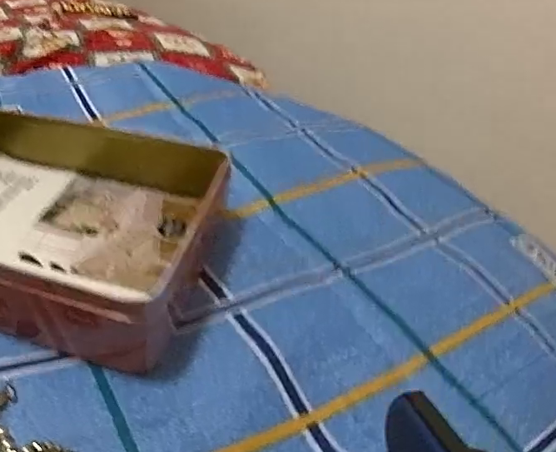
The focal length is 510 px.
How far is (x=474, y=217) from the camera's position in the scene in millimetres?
375

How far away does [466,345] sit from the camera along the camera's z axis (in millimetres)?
267

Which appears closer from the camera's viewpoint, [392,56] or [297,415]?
[297,415]

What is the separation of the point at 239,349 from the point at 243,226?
0.348ft

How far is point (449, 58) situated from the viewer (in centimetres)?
125.6

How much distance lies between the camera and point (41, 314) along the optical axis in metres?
0.216

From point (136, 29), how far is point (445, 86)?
2.933 ft

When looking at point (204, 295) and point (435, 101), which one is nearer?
point (204, 295)

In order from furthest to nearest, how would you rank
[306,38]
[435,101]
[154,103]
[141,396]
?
[306,38]
[435,101]
[154,103]
[141,396]

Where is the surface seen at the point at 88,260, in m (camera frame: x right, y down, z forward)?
(-0.111, 0.020, 0.285)

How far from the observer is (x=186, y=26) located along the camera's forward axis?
6.730 ft

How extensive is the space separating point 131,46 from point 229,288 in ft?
1.522

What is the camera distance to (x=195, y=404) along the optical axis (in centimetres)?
22.1

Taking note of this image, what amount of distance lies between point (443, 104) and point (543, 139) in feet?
0.989

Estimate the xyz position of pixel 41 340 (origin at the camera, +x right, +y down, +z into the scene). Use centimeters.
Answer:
(-11.5, 5.6, 22.7)

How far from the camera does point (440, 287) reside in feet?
1.006

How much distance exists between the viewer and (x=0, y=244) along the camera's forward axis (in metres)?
0.283

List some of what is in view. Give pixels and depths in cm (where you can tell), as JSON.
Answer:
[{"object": "pink tin", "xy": [52, 256]}, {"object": "blue checked cloth", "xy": [351, 333], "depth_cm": 26.9}]
